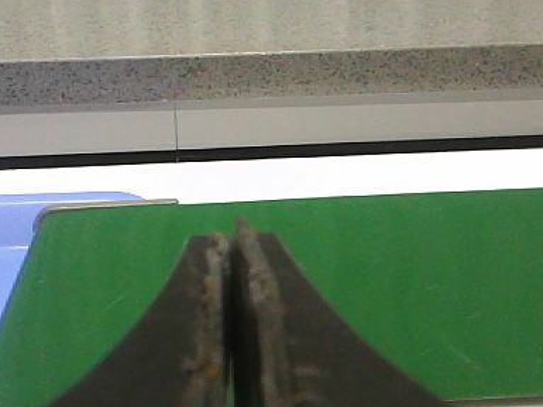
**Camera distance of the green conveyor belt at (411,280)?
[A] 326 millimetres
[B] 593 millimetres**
A

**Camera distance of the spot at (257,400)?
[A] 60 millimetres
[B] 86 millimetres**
B

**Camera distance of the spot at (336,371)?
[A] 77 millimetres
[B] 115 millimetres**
A

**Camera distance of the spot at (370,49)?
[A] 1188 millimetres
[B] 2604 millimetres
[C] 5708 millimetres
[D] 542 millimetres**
D

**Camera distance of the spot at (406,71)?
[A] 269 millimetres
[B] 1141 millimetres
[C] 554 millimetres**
C

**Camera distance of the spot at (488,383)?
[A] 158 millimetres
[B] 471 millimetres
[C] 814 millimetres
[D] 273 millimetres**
D

